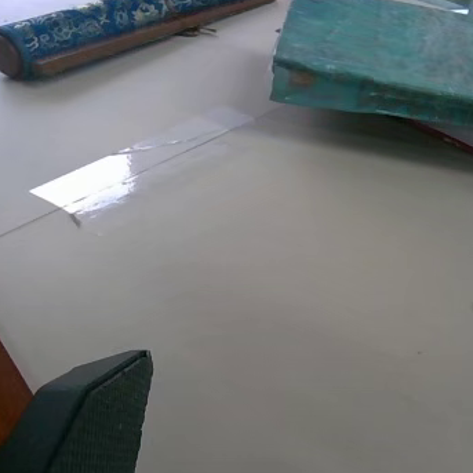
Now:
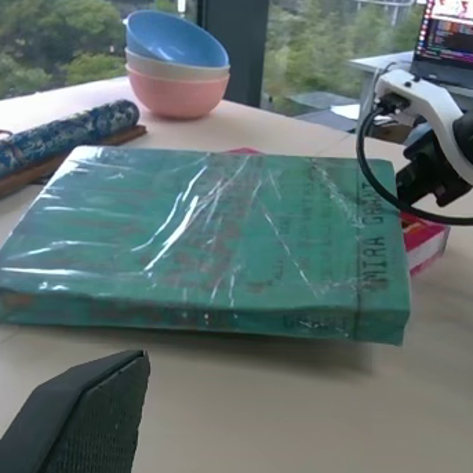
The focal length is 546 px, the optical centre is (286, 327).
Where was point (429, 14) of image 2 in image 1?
out of view
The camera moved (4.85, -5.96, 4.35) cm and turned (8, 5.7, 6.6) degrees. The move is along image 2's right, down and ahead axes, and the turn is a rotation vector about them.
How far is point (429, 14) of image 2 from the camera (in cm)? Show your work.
In image 1: out of view, so can't triangulate
Depth ≈ 119.7 cm
